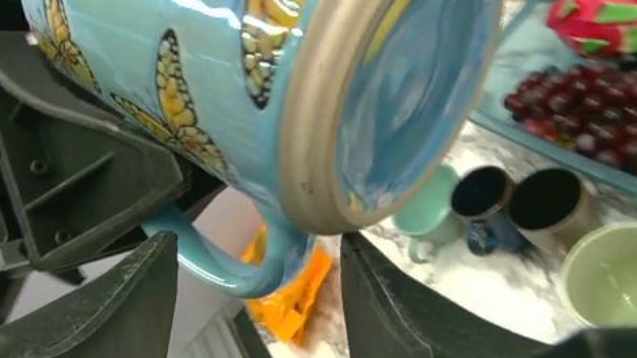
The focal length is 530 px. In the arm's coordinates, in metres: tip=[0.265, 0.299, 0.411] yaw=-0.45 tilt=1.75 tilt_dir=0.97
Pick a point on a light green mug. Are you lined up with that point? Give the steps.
Light green mug: at (633, 273)
Going straight down, the gripper lands at: (267, 251)
Error right in the image ≈ 0.082 m
Error up in the image ≈ 0.176 m, after correcting for the viewing angle (in raw pixels, the point is below the landing spot)
Image right, in the arm's axes = (cos(yaw), sin(yaw)) = (cos(-0.45), sin(-0.45)) = (0.900, -0.435)
Image up, in the arm's axes = (-sin(yaw), cos(yaw)) = (0.435, 0.900)
Move = error right × image right + error up × image up = 0.082 × (0.900, -0.435) + 0.176 × (0.435, 0.900) = (0.150, 0.123) m
Target = tip + move = (0.265, 0.299) + (0.150, 0.123) = (0.415, 0.422) m
Length of the move = √(0.150² + 0.123²) = 0.194 m
Lined up (within 0.02 m)? 0.194 ≥ 0.02, so no
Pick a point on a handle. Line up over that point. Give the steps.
Handle: at (205, 259)
Going straight down, the gripper lands at: (267, 251)
Error right in the image ≈ -0.024 m
Error up in the image ≈ 0.010 m
Image right, in the arm's axes = (cos(yaw), sin(yaw)) = (cos(-0.45), sin(-0.45)) = (0.900, -0.435)
Image up, in the arm's axes = (-sin(yaw), cos(yaw)) = (0.435, 0.900)
Move = error right × image right + error up × image up = -0.024 × (0.900, -0.435) + 0.010 × (0.435, 0.900) = (-0.017, 0.019) m
Target = tip + move = (0.265, 0.299) + (-0.017, 0.019) = (0.248, 0.318) m
Length of the move = √((-0.017)² + 0.019²) = 0.025 m
Lined up before moving (within 0.02 m)? 0.025 ≥ 0.02, so no
